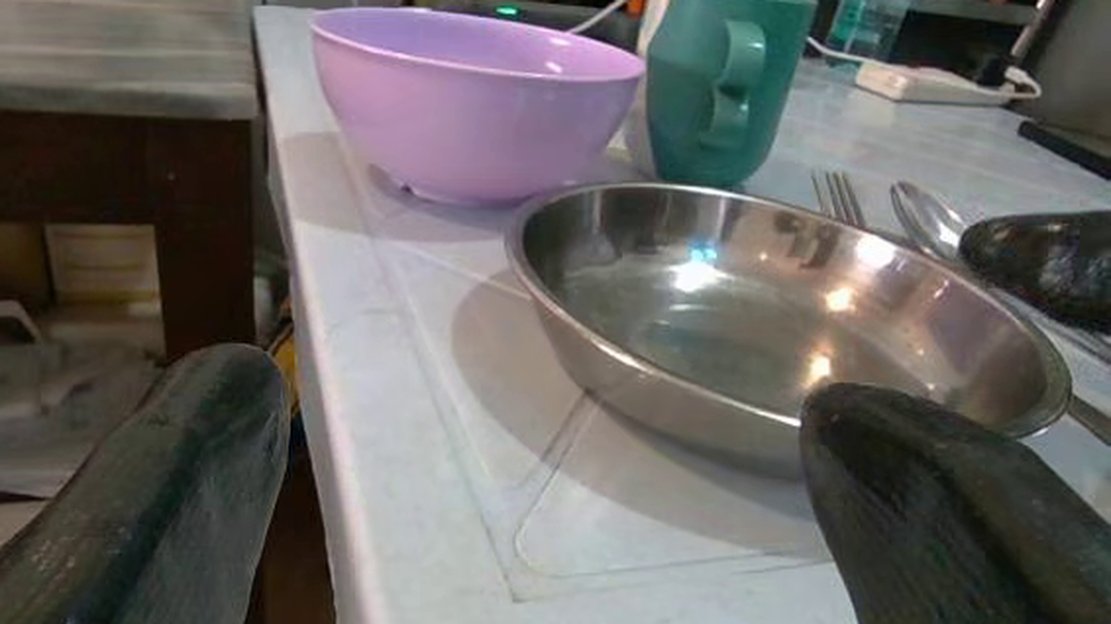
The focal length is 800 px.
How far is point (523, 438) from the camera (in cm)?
20.5
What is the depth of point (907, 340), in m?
0.261
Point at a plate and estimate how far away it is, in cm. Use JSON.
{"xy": [778, 322], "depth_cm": 27.3}
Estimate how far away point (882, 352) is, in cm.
26.1
